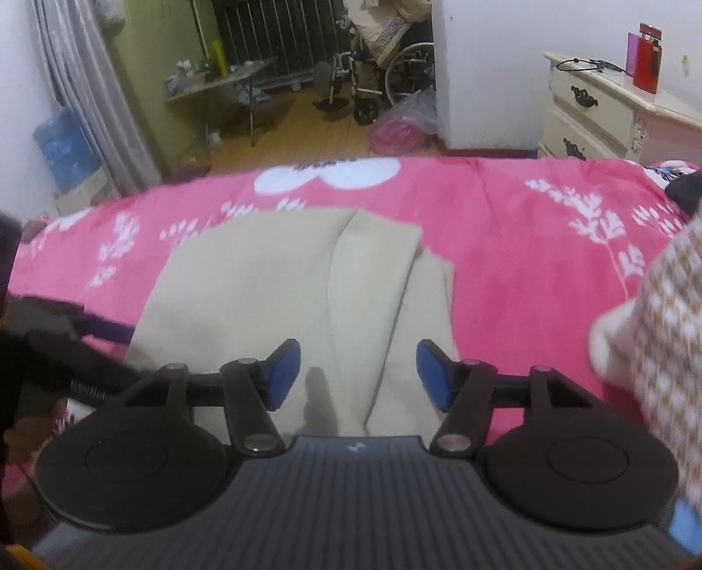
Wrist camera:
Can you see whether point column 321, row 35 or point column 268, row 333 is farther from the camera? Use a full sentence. Ranking point column 321, row 35 and point column 268, row 333 by depth, the farther comes out as point column 321, row 35.
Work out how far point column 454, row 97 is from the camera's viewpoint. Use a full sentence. In camera coordinates, point column 454, row 97 has a depth of 116.6 cm.
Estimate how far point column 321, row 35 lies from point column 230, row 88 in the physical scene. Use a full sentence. The distance separating point column 230, row 88 and point column 321, row 35 is roughly 94.7 cm.
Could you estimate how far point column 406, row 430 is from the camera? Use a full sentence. Point column 406, row 430 has a depth from the camera of 17.1 cm.
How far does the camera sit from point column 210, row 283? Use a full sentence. Point column 210, row 283 sits 24.3 cm from the camera.
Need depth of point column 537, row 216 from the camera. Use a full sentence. The distance between the lens and point column 537, row 216 is 30.5 cm.
